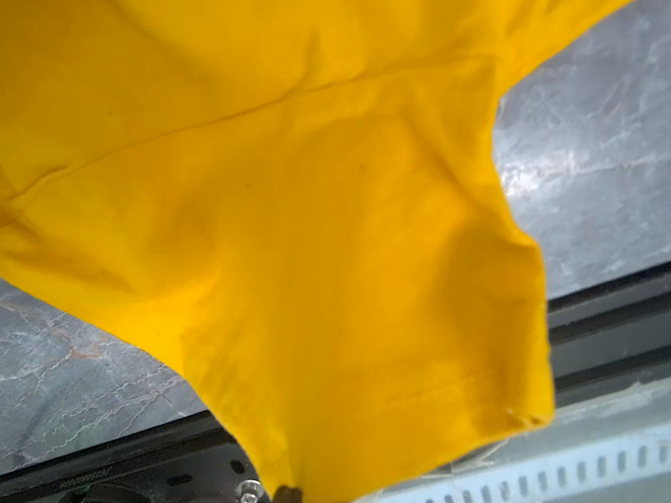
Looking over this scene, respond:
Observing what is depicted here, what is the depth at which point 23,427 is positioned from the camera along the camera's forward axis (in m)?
0.189

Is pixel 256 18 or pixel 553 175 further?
pixel 553 175

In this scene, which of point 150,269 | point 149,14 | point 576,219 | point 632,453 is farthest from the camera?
point 632,453

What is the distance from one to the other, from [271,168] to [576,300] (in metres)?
0.153

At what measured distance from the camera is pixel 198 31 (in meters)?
0.128

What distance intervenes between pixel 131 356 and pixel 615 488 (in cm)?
29.2

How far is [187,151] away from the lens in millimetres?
141

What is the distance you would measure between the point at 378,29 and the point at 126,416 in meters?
0.207

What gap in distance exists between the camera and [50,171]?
0.441 feet

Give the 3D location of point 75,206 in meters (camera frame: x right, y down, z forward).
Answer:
(-0.099, -0.016, 0.137)

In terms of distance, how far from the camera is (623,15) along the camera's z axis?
143mm

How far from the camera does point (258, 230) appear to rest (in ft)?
0.471

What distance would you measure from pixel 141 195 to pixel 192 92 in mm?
41

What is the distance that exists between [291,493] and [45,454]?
0.203 m

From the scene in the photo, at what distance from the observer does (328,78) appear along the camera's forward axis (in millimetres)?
138

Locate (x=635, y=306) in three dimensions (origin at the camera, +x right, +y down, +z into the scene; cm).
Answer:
(14.3, 2.6, 19.0)

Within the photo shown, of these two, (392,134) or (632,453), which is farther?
(632,453)

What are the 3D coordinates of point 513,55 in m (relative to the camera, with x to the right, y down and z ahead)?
(0.060, -0.062, 0.139)

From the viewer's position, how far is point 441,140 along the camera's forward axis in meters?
0.144

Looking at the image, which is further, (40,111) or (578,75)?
(578,75)

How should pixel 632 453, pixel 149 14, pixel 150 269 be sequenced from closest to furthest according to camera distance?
1. pixel 149 14
2. pixel 150 269
3. pixel 632 453

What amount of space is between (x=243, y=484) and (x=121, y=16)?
0.200 m

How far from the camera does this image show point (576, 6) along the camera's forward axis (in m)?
0.135
